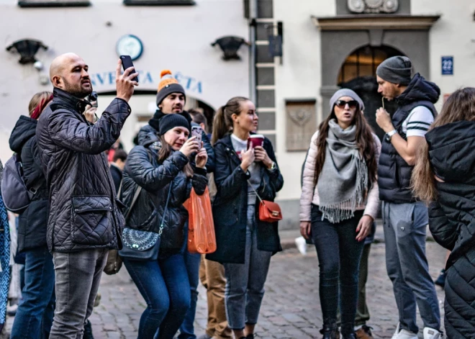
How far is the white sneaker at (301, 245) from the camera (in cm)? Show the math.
Opposite edges: (299, 236), (304, 255)
Actual span across the line of sight: about 30.7 cm
Span in pixels = sqrt((304 - 299)^2 + (255 - 236)^2) = 20 px
Focal length: about 850 px
Depth = focal length * actual span / span in pixels = 850 * 30.7 / 20 = 1304.8 cm
